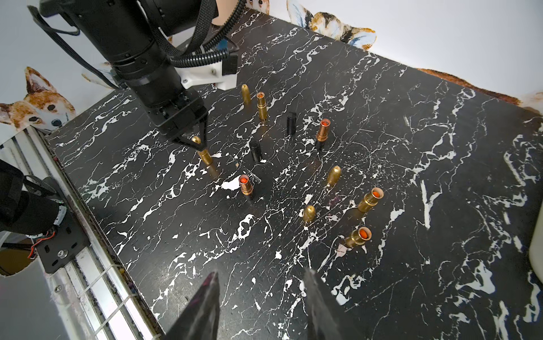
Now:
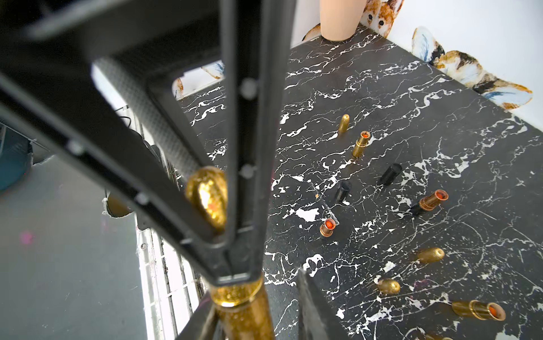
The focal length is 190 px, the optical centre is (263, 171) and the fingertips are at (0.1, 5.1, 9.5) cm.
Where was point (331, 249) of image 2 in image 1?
[259, 205]
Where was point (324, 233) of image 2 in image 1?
[244, 191]
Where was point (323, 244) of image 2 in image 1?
[252, 204]
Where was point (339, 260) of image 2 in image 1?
[268, 211]
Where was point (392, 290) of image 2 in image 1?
[309, 214]
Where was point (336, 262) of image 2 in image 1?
[265, 214]
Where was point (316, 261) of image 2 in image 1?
[248, 221]
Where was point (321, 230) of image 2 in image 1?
[242, 190]
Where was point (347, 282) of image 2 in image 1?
[278, 226]
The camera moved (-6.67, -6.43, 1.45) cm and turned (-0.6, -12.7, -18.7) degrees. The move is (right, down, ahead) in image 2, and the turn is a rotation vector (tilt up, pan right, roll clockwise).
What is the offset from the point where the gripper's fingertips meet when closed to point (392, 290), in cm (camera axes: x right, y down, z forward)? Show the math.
Match in image 1: (309, 214)
Lens distortion: small
Without the rotation = (309, 214) rotated by (0.6, 12.7, 18.7) degrees = (338, 236)
Parallax in x = 338 − 392 = -54 px
Pixels from centre = 338 − 263 = 75 px
Depth = (focal length × move right − pixels from centre × move ahead) ÷ parallax = (190 × (-6.67) − 75 × 1.45) ÷ (-54) = (-1267.3 − 108.75) ÷ (-54) = -1376.05 ÷ (-54) = 25.5 cm
Right of the camera ≈ 17.4 cm
Down from the camera ≈ 14.8 cm
From the fingertips = (right, down, depth) − fingertips = (17.4, 14.8, 25.5) − (0.1, 5.1, 9.5) = (17.3, 9.7, 16.0) cm
Would closing now pinch that exact spot? no
